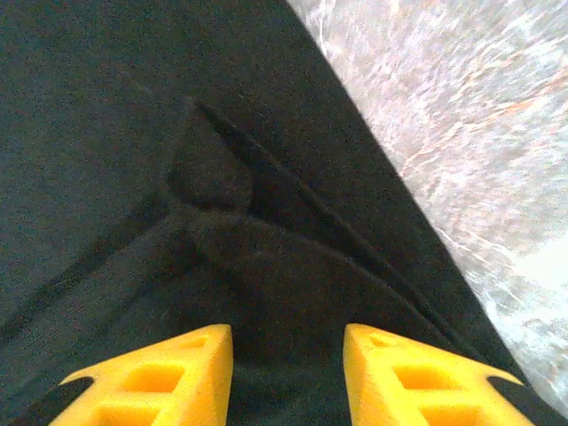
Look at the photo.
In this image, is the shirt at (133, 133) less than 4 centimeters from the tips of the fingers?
no
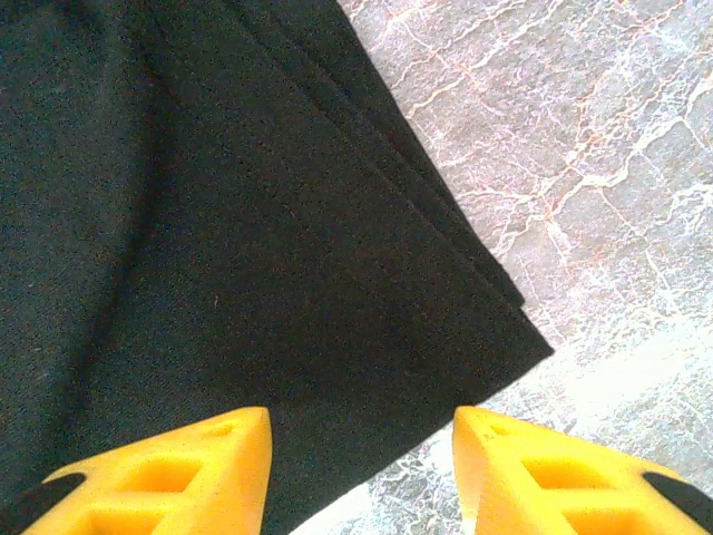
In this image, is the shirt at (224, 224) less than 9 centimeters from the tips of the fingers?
yes
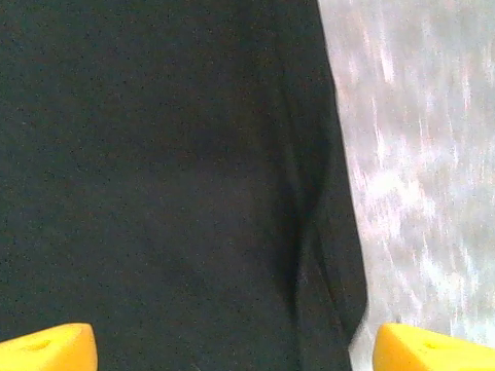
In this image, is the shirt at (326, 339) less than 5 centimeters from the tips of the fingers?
no
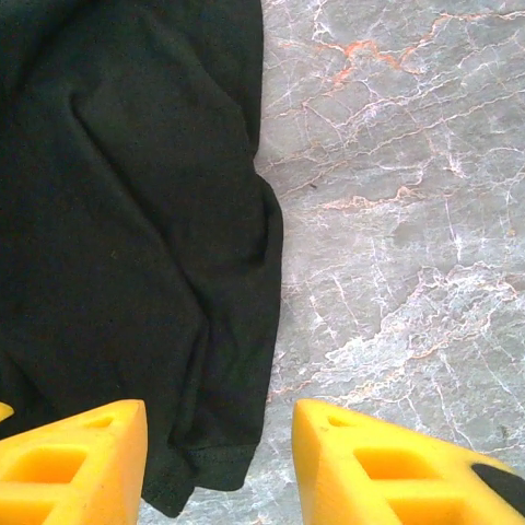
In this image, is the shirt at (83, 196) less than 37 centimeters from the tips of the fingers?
yes
